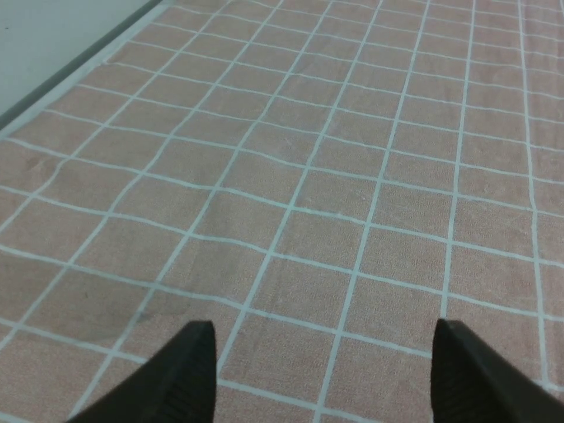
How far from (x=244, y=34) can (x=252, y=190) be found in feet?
0.70

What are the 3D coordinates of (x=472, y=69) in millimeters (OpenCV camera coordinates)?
(165, -123, 454)

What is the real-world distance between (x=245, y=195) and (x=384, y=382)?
14.0cm

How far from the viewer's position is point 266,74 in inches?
16.93

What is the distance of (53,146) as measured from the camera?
0.35 meters

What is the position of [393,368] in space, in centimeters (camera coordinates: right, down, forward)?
(5.1, 7.1, 23.9)

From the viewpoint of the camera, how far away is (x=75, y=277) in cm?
27.0

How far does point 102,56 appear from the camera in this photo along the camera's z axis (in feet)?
1.43

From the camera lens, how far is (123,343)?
24.3 centimetres

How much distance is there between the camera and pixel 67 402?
222 mm

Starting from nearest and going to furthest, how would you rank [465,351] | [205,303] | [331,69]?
1. [465,351]
2. [205,303]
3. [331,69]

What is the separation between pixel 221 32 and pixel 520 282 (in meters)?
0.34

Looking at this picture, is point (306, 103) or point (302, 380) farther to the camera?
point (306, 103)

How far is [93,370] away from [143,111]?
0.20 metres

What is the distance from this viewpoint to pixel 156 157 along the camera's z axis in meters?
0.34

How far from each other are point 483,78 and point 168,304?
331mm

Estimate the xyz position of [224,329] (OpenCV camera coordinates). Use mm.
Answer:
(-27, 56, 251)

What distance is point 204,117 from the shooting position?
14.97 inches

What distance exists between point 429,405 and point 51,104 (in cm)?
31.7

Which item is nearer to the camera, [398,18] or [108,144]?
[108,144]

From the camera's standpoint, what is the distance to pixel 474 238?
0.30 m

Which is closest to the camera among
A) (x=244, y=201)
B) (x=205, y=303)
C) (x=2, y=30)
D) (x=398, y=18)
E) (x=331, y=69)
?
(x=205, y=303)

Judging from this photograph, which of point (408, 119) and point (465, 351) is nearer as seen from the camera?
point (465, 351)
